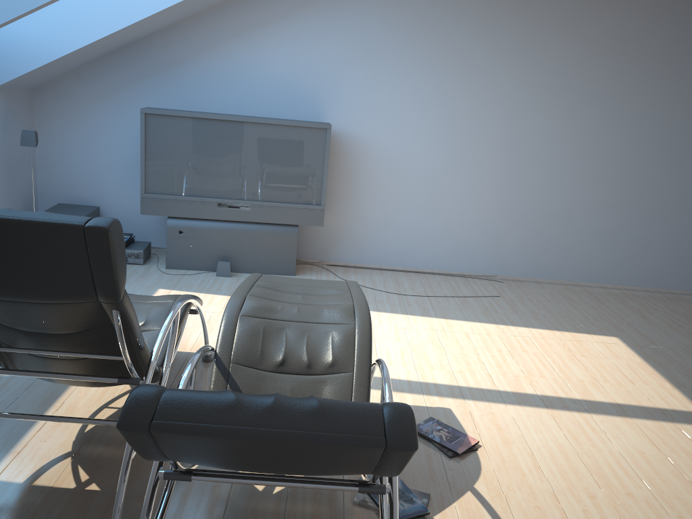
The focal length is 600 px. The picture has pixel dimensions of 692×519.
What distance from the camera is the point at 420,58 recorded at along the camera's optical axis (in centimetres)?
570

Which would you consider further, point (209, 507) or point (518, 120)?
point (518, 120)

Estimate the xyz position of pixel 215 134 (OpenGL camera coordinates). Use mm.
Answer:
(-1174, 1120, -5382)

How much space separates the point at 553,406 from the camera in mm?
3667

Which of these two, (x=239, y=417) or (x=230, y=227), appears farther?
(x=230, y=227)

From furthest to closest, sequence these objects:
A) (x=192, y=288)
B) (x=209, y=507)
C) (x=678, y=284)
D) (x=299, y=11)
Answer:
(x=678, y=284) → (x=299, y=11) → (x=192, y=288) → (x=209, y=507)

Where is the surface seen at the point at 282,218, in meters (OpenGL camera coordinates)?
(-0.60, 0.38, -5.64)

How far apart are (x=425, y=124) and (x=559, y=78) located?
4.44 feet

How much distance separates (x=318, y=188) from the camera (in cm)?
561

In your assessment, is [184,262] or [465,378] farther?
[184,262]

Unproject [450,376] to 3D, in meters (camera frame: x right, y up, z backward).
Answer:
(0.69, -0.77, -3.95)

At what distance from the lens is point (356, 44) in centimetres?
565

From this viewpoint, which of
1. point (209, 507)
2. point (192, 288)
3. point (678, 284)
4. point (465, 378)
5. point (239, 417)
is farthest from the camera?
point (678, 284)

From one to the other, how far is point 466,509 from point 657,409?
1792 mm

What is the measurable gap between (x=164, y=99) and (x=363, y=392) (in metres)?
4.20

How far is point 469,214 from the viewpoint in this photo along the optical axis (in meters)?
6.11

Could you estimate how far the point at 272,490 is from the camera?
2.67 metres

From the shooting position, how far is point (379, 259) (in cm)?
622

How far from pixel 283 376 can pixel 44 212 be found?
121 centimetres

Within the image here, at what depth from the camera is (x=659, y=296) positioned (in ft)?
20.4

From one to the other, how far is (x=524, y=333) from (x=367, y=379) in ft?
8.33

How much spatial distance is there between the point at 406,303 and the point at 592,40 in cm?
308

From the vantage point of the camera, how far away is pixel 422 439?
3175mm
